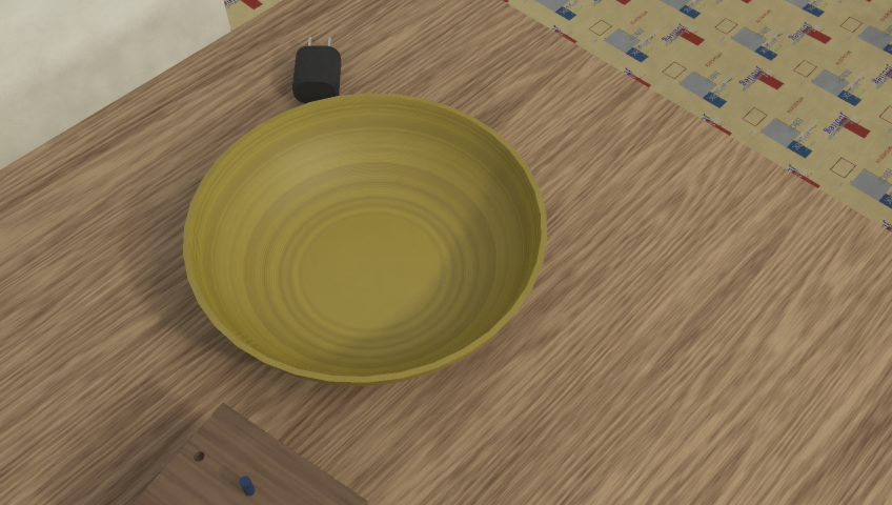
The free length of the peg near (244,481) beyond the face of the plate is 0.01 m.
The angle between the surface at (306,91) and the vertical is 0°.
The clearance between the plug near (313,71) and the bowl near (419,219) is 0.05 m.
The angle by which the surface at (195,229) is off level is 70°.
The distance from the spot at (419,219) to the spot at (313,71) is 0.12 m.
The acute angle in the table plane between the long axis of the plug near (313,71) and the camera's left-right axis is 89°.
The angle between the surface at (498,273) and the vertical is 51°.
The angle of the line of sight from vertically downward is 36°.
